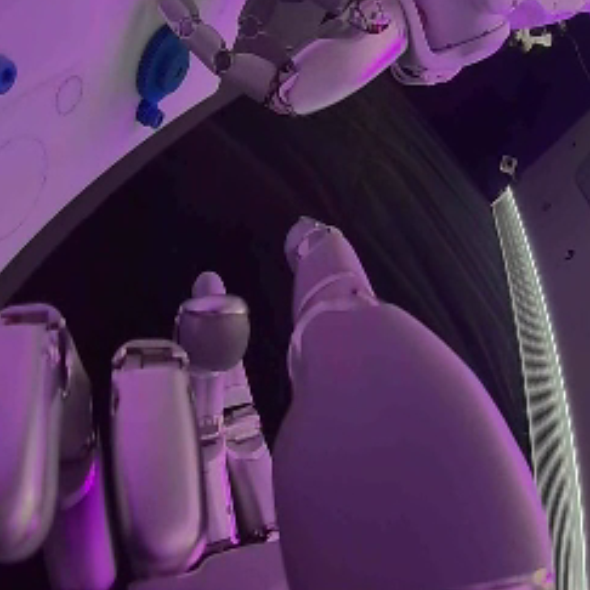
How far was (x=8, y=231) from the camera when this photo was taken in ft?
0.569

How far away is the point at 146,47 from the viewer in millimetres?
220

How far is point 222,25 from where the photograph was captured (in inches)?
12.17

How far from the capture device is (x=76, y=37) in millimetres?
151

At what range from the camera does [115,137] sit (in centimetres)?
25.3

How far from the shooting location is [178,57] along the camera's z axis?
242 millimetres

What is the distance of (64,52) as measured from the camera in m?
0.149

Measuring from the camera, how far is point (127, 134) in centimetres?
26.9
